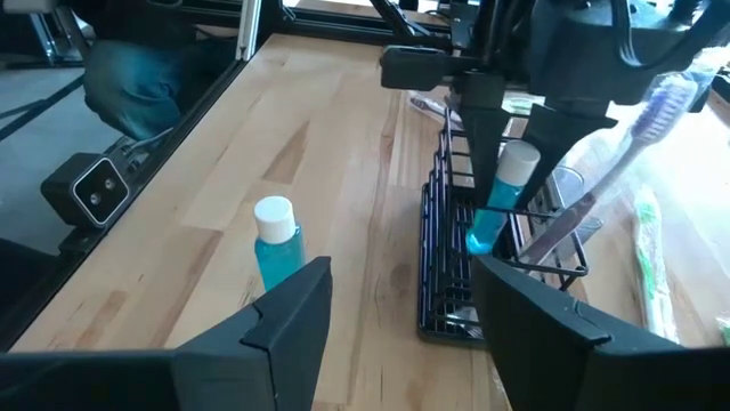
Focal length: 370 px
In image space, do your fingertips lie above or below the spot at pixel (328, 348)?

Above

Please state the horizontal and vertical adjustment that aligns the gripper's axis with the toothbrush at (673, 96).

Right by 12.7 cm, then up by 4.3 cm

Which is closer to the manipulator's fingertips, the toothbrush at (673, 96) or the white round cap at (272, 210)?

The white round cap

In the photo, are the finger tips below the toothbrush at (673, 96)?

Yes

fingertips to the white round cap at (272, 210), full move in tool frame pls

Left by 7.0 cm, then down by 2.4 cm, then forward by 10.7 cm

